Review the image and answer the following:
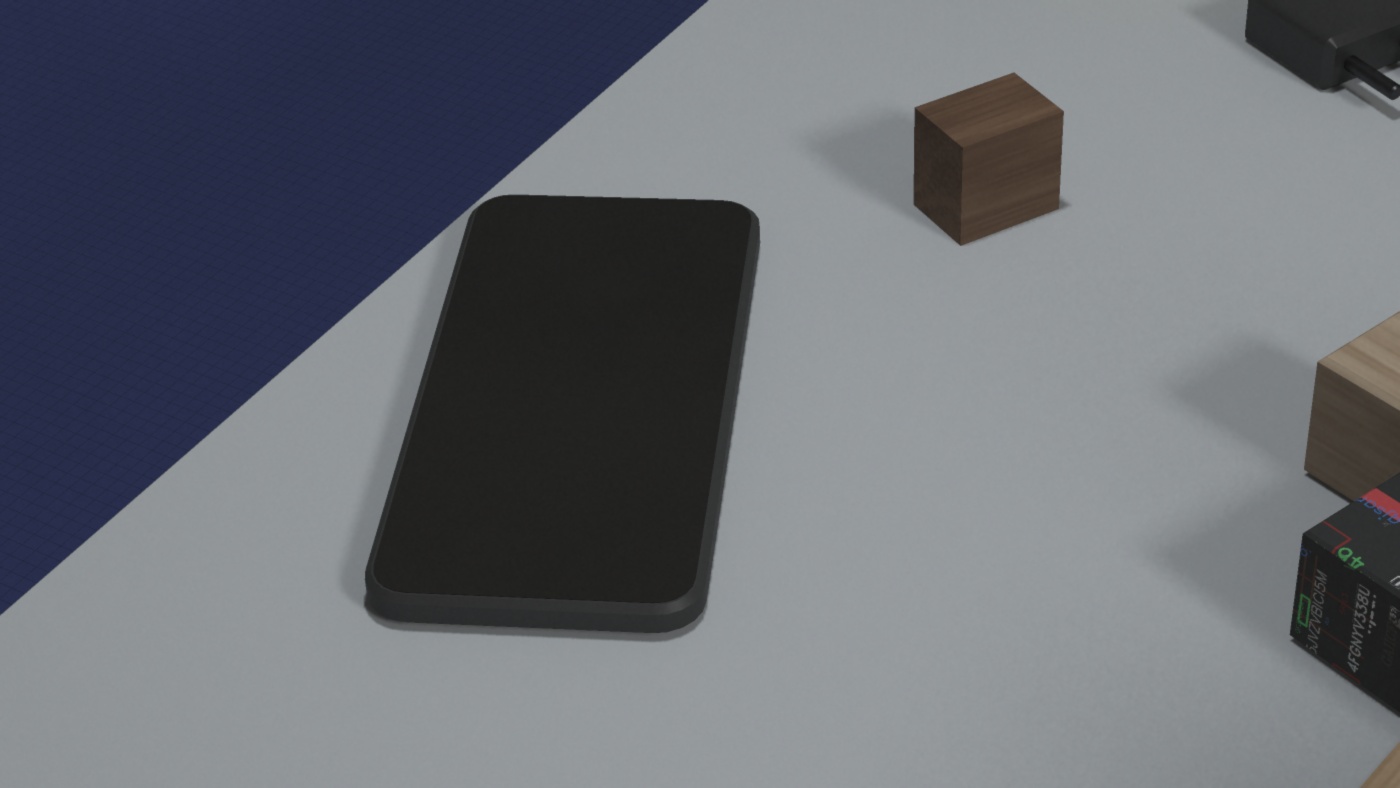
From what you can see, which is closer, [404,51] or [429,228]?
[429,228]

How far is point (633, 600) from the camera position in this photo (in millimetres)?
573

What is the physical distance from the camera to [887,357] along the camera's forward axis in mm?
646

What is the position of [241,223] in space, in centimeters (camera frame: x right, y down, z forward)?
(-35.8, -13.3, 216.5)

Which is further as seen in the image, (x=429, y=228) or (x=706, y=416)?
(x=429, y=228)

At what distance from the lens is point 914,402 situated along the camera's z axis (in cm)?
63.3

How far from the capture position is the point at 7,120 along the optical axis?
2295 mm

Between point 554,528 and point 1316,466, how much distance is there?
0.166m

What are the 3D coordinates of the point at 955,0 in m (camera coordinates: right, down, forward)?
(0.071, -0.109, 0.771)

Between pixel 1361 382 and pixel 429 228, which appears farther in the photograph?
pixel 429 228

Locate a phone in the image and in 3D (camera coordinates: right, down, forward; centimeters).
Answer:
(572, 418), at (-2.9, 0.5, 62.0)

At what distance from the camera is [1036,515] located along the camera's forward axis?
601 millimetres

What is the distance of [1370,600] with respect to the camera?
54.1 cm

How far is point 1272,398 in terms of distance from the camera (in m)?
0.629

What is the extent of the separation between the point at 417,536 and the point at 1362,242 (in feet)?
0.807

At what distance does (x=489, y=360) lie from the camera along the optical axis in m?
0.638

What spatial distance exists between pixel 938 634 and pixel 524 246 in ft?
0.526

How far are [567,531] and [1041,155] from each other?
16.6cm
